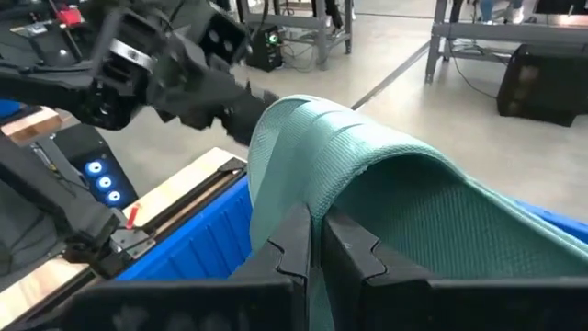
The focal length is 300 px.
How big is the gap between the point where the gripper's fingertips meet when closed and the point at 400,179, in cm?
5.7

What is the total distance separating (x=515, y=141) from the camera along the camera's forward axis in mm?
2115

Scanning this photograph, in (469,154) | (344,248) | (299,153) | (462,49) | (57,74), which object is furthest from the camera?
(462,49)

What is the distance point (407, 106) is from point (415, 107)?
0.071 m

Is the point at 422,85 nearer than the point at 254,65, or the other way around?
the point at 422,85

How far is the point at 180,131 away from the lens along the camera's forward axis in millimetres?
2862

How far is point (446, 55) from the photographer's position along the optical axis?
2.907 metres

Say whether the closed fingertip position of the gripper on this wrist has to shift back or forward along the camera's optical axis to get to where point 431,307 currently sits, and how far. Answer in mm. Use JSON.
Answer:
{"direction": "back", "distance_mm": 70}

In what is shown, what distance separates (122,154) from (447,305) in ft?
9.924

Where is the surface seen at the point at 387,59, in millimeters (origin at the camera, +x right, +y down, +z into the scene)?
(1128, -1227, 3543)

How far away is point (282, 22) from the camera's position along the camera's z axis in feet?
10.997

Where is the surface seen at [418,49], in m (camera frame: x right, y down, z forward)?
(1.565, -1.407, 3.691)

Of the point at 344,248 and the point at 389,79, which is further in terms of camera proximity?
the point at 389,79

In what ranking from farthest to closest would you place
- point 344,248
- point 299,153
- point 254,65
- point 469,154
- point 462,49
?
point 254,65
point 462,49
point 469,154
point 299,153
point 344,248

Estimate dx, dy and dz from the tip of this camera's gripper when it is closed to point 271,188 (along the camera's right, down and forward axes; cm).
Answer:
(-2.1, -0.6, 3.9)

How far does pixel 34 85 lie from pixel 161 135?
105.04 inches

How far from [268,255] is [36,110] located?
172.7cm

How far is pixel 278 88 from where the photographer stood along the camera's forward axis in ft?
10.667

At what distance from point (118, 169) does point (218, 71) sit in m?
1.918

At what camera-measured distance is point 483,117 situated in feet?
7.885

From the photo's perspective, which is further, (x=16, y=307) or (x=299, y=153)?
(x=16, y=307)

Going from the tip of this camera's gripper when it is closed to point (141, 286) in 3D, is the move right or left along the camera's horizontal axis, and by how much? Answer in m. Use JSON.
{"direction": "left", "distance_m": 0.028}

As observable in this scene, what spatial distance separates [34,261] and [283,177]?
1.917 m

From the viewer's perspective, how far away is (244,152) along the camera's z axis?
2.435 m

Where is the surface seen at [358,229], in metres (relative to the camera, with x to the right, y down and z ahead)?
(0.018, 0.018, 0.082)

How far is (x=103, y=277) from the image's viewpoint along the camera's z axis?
570 millimetres

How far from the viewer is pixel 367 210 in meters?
0.155
